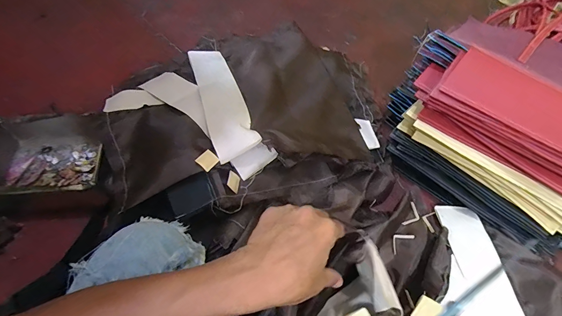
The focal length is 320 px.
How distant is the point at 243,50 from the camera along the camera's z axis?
2.647 ft

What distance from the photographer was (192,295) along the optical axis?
27.2 centimetres

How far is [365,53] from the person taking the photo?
93.9cm

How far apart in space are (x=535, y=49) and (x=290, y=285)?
688 mm

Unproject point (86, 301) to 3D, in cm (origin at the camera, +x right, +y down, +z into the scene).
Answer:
(-17.3, 12.8, 28.7)

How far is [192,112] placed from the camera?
60.3cm

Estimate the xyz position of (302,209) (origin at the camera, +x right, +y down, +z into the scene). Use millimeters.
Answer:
(21, 50, 314)

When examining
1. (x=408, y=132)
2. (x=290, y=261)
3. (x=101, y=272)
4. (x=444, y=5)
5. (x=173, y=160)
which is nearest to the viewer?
(x=290, y=261)

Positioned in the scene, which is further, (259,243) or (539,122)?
(539,122)

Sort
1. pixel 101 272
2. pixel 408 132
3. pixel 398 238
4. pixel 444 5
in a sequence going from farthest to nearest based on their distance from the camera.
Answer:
1. pixel 444 5
2. pixel 408 132
3. pixel 398 238
4. pixel 101 272

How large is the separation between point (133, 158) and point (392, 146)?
1.618 feet

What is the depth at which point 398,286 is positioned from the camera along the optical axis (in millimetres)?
529

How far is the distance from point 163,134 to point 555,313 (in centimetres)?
68.2

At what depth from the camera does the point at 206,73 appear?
0.71 meters

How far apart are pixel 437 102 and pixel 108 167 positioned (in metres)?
0.60

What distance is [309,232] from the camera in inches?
11.72

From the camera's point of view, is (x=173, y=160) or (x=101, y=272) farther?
(x=173, y=160)

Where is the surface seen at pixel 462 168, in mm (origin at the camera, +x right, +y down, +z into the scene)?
(339, 20, 604)

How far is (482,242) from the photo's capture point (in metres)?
0.58

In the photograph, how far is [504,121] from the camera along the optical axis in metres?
0.52

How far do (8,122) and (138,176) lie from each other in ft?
1.21

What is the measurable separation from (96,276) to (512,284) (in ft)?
1.99

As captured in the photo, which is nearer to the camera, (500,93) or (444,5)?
(500,93)
